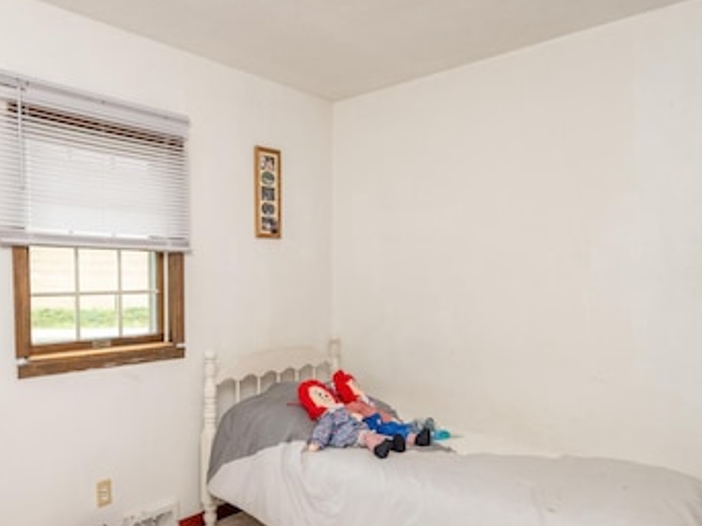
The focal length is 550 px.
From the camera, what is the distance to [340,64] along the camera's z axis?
3.26 metres

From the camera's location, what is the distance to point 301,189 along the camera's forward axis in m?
3.65

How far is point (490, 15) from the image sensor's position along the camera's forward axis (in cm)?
280

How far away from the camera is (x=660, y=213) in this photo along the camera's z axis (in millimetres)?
2831

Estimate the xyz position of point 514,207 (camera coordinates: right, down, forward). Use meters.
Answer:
(0.84, -0.28, 3.21)

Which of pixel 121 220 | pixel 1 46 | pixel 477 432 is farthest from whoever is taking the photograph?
pixel 477 432

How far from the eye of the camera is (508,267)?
320 centimetres

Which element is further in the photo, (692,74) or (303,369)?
(303,369)

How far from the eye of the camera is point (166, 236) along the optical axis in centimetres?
275

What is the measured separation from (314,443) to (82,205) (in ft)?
5.06

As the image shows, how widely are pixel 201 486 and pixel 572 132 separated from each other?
2.69m

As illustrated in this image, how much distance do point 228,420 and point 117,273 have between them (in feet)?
3.23

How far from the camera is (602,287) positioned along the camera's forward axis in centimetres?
294

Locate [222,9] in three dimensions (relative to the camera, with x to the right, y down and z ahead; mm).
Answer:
(-602, -1129, 2505)

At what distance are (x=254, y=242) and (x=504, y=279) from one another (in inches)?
56.3

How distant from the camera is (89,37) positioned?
8.16ft

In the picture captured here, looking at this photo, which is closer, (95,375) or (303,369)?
(95,375)

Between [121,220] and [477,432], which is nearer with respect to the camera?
[121,220]

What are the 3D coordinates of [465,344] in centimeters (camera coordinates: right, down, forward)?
(63, 49, 331)

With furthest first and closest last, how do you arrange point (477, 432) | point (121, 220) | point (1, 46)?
point (477, 432) > point (121, 220) > point (1, 46)

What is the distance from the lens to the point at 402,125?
3619 millimetres

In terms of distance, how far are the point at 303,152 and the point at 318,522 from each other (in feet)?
7.61

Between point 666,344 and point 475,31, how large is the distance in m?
1.74
